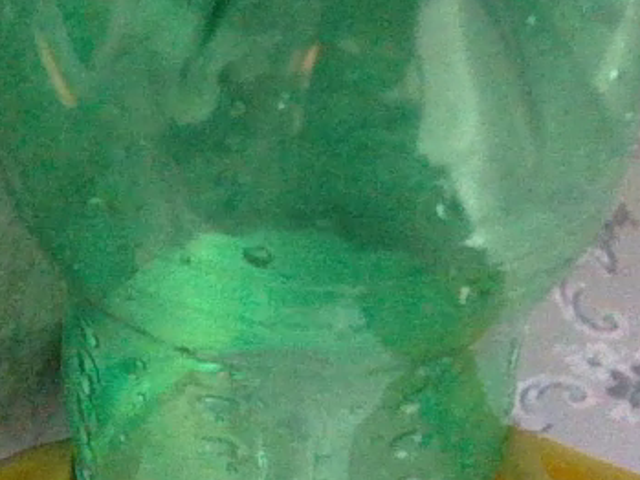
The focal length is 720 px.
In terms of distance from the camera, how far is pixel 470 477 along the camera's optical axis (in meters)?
0.080

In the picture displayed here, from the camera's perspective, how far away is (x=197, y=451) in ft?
0.227

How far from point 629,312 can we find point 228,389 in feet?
0.240

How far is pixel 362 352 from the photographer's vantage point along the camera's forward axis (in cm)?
6.1

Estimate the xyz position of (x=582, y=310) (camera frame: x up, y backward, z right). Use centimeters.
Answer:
(-1.1, -11.6, 4.1)

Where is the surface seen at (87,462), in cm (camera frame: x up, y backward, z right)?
(-2.5, -8.0, -2.6)

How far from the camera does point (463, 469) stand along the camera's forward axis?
7.8cm

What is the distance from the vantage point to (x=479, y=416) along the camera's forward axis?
3.00 inches

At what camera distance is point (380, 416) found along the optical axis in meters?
0.066

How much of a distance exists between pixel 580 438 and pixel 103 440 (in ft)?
0.303

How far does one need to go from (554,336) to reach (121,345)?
0.081m

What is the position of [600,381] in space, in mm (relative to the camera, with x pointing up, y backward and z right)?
(-23, -123, 46)

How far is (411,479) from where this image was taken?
0.073 m

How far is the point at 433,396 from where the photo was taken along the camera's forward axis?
0.224 ft

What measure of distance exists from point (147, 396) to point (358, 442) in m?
0.020

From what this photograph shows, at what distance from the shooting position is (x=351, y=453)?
2.67 inches
